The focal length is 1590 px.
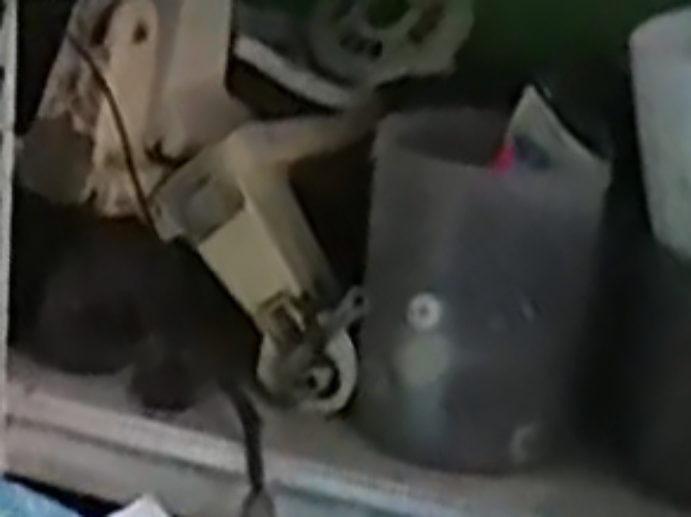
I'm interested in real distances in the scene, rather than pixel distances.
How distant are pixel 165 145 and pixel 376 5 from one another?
0.229 meters

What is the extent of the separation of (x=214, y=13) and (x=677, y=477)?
41.4 centimetres

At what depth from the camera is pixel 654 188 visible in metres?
0.864

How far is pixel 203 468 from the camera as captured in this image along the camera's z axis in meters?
0.909

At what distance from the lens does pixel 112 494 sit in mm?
918

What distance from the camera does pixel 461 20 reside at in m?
1.113

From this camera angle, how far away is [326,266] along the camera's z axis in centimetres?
99.7

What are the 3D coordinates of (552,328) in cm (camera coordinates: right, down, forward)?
(11.1, 3.7, 87.9)

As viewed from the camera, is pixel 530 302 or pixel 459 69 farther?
pixel 459 69

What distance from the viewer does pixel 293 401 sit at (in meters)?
0.948

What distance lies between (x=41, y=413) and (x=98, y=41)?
230 millimetres

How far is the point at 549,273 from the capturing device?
33.78 inches

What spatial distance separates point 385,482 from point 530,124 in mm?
215

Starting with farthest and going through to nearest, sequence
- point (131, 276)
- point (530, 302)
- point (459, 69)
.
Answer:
point (459, 69)
point (131, 276)
point (530, 302)

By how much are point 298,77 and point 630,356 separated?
324 mm

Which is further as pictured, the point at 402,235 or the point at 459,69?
the point at 459,69

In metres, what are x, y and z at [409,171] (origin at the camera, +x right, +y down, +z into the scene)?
(0.035, -0.048, 0.884)

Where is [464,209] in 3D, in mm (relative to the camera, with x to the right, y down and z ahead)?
(62, -26, 844)

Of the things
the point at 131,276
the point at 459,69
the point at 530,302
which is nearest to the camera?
the point at 530,302

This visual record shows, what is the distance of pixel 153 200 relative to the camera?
0.989 metres

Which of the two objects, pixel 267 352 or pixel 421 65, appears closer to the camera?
pixel 267 352

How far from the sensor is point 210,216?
97.8 centimetres

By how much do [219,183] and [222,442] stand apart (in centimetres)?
16.2
